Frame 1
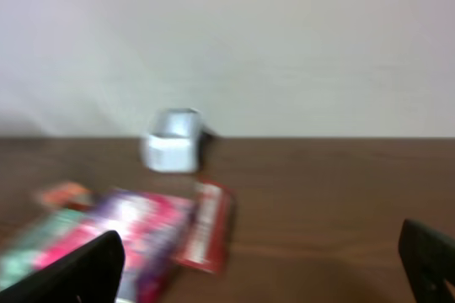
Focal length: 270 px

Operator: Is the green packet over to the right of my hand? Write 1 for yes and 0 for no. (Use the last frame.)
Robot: 0
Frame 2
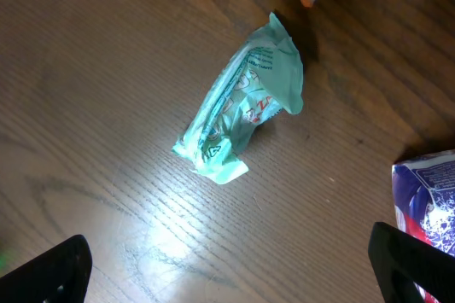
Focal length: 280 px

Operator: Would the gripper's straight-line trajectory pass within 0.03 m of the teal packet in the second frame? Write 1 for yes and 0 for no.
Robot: 1
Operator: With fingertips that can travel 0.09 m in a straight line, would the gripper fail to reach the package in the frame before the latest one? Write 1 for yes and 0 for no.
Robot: 1
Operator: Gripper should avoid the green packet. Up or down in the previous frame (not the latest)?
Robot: up
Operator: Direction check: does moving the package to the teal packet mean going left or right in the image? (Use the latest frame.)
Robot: left
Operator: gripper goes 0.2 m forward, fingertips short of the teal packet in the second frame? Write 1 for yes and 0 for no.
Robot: 0
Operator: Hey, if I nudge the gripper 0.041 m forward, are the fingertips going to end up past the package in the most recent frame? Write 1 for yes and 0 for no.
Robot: 0
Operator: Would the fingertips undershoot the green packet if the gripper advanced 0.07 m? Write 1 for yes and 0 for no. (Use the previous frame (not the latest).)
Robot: 1
